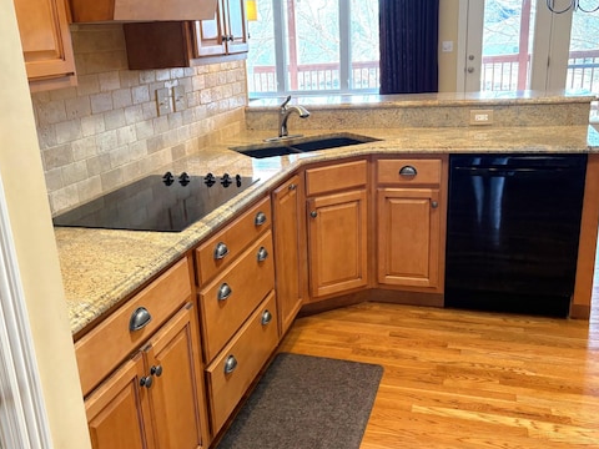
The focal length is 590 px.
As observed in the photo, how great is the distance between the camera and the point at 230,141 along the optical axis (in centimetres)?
337

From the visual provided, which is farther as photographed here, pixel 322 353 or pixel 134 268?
pixel 322 353

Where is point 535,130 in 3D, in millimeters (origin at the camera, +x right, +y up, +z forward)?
(1271, 507, 3294)

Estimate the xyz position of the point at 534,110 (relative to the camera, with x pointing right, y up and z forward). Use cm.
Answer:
(128, 63, 335)

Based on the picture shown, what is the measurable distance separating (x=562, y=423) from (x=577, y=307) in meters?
0.95

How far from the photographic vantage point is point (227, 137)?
11.2 feet

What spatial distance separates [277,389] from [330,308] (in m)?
0.82

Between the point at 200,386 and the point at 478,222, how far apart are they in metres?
1.72

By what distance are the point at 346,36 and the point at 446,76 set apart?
50.6 inches

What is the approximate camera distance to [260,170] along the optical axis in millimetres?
2596

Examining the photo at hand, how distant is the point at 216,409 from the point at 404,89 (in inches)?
223

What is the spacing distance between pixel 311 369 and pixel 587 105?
2.08 m

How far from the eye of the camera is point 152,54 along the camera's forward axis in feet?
7.97

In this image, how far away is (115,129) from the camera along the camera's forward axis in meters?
2.38

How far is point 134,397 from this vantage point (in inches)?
58.3

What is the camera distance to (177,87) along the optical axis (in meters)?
2.85

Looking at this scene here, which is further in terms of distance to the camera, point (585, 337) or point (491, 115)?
point (491, 115)

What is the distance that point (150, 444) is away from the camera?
5.13 ft

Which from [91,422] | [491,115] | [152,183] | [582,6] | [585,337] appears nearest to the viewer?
[91,422]

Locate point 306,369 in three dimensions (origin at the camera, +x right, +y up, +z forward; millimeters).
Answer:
(29, -652, 2659)

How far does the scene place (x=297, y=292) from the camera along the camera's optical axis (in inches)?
116

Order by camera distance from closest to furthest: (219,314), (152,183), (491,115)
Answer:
(219,314) → (152,183) → (491,115)

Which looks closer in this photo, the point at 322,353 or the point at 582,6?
the point at 322,353
